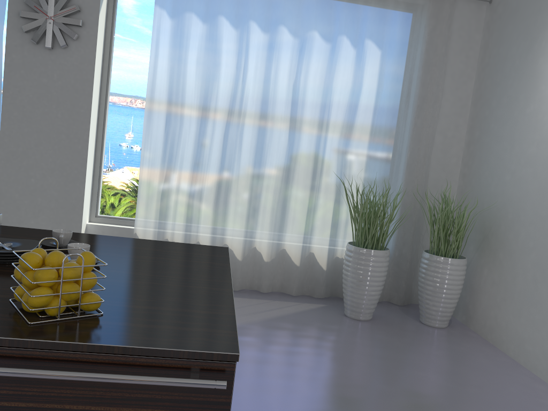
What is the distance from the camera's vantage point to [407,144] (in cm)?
469

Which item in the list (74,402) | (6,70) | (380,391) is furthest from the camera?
(6,70)

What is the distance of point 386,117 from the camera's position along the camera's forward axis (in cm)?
464

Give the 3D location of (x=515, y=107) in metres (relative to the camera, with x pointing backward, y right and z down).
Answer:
(-4.04, 2.05, -0.83)

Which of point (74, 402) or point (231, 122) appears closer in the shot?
point (74, 402)

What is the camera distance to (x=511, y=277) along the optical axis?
3.84 meters

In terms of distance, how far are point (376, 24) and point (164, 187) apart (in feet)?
8.28

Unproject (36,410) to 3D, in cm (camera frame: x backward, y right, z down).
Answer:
(-111, -55, 48)

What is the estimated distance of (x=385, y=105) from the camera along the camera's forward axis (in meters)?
4.62

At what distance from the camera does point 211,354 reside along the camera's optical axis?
1.14m

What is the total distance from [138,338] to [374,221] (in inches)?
125

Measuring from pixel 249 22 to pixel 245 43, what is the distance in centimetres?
20

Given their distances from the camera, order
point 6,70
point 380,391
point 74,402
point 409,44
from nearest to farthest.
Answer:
point 74,402 → point 380,391 → point 6,70 → point 409,44

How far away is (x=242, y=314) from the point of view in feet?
13.0

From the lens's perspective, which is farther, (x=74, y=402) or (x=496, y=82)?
(x=496, y=82)

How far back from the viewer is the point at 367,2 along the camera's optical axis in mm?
4462

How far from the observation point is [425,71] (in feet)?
15.2

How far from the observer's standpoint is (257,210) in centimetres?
459

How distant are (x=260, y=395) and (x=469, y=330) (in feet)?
8.05

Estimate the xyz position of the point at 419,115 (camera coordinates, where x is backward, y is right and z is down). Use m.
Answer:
(-4.66, 1.43, -0.88)

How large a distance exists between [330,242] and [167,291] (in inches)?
126

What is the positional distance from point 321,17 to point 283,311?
8.93ft

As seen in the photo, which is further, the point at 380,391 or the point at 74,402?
the point at 380,391
